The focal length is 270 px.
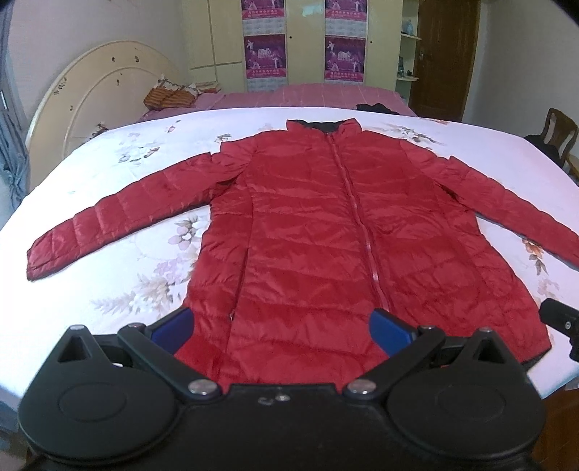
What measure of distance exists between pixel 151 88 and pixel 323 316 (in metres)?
1.94

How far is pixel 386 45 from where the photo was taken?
6.303 ft

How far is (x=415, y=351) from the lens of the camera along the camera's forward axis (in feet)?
0.25

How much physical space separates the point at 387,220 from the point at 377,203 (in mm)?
40

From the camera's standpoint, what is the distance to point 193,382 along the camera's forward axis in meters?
0.06

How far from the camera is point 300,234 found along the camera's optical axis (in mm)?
355

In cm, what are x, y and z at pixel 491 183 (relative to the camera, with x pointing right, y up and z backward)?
(45.7, 13.8, -46.7)

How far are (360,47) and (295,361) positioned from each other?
2678 mm

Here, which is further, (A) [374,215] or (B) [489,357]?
(A) [374,215]

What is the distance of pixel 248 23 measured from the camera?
1801 millimetres

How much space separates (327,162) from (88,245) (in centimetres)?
44.6

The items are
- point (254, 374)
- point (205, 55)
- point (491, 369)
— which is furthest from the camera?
point (205, 55)

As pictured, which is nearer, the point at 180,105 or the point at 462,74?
the point at 180,105

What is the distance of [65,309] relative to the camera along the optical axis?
276 mm

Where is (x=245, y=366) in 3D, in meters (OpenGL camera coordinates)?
(-0.038, -0.111, -0.233)

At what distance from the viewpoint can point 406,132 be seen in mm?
634

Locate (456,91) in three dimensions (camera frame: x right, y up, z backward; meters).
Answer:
(2.126, 1.914, -2.500)

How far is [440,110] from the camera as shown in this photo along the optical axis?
2.70 m

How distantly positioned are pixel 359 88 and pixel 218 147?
178.9 centimetres

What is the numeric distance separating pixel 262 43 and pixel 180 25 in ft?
2.62

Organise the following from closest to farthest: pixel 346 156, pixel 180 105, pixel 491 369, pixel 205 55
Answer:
pixel 491 369
pixel 346 156
pixel 180 105
pixel 205 55

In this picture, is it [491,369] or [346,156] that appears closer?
[491,369]

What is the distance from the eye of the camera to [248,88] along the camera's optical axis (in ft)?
7.40
